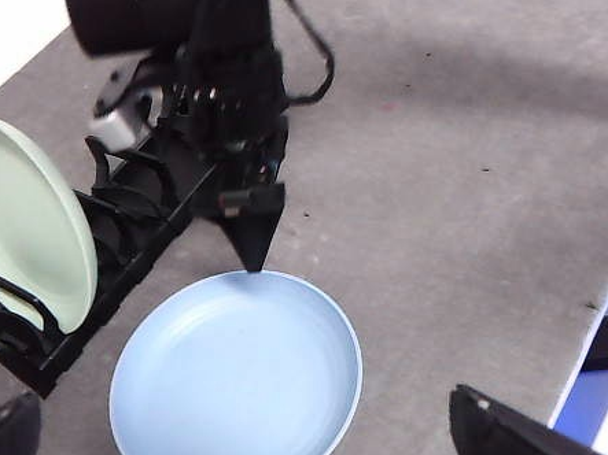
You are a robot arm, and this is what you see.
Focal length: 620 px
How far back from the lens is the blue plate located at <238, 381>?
50 cm
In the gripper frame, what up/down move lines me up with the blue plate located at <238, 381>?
down by 18 cm
